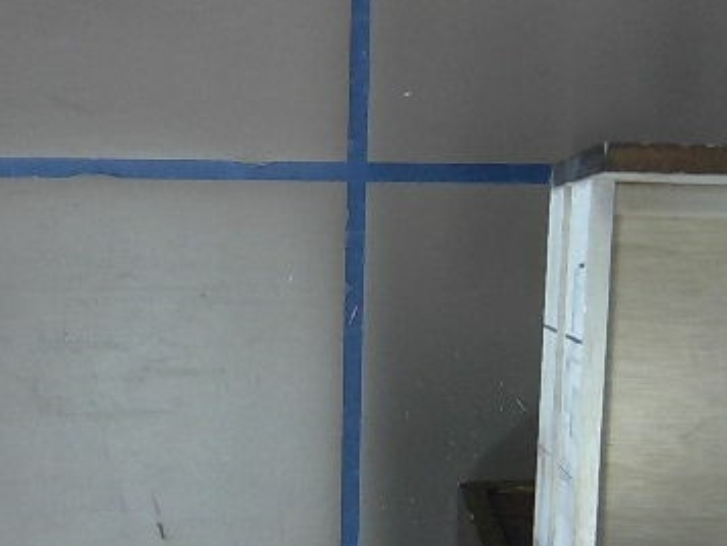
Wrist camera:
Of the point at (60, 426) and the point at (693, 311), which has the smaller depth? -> the point at (693, 311)
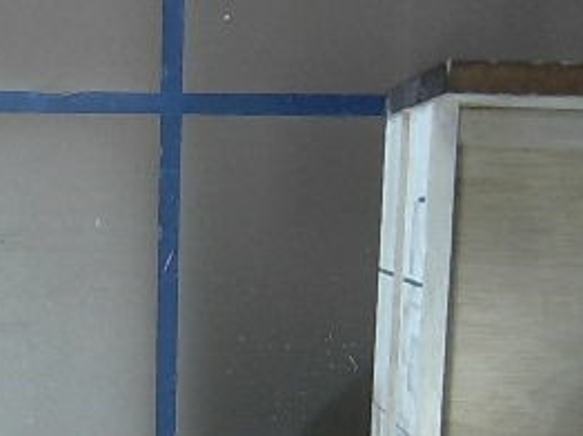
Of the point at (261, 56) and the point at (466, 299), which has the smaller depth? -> the point at (466, 299)
